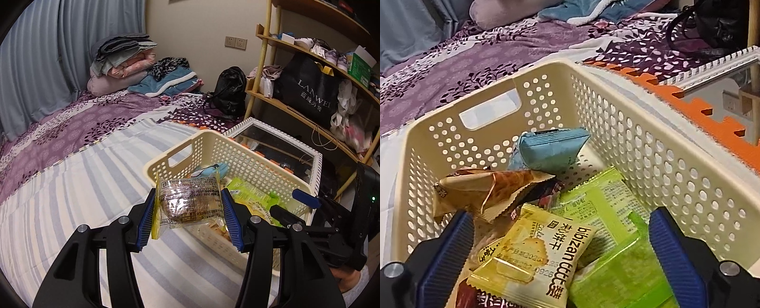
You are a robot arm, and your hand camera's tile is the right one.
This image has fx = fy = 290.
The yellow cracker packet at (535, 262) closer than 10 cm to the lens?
no

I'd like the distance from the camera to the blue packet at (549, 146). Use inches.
10.1 in

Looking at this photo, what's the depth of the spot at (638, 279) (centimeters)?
14.2 cm

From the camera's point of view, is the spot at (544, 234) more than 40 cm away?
no

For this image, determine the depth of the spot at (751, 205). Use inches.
4.6 in

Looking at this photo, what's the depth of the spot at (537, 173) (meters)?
0.255 m

